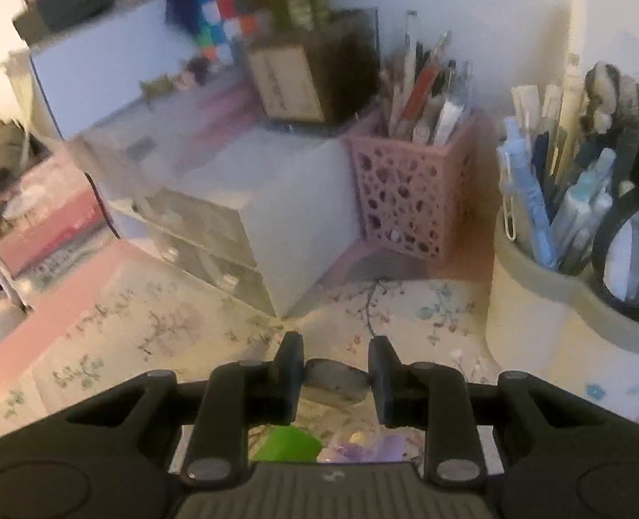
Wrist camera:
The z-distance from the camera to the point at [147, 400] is 7.7 cm.
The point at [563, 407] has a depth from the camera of 7.0 cm.
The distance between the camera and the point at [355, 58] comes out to 26.4 cm.
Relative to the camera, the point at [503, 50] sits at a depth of 23.0 cm.
